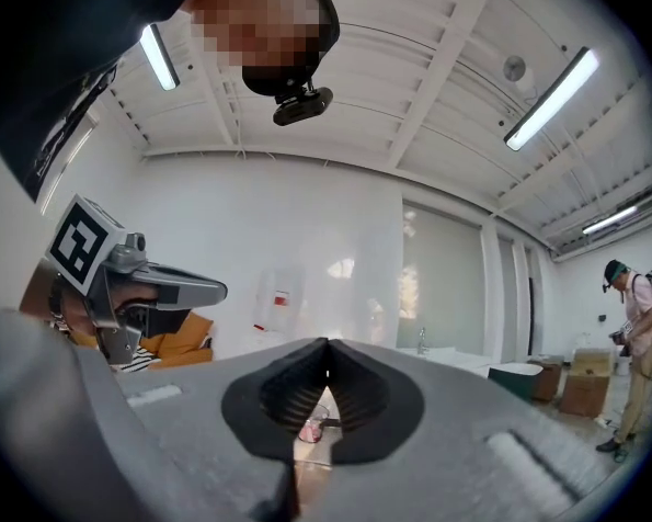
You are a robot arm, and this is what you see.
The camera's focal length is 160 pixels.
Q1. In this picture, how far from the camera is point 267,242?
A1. 1.60 meters.

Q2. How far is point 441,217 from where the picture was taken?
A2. 2.14 meters.

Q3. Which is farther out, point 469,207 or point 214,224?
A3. Point 469,207.

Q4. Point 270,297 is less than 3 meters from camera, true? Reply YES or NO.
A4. YES.

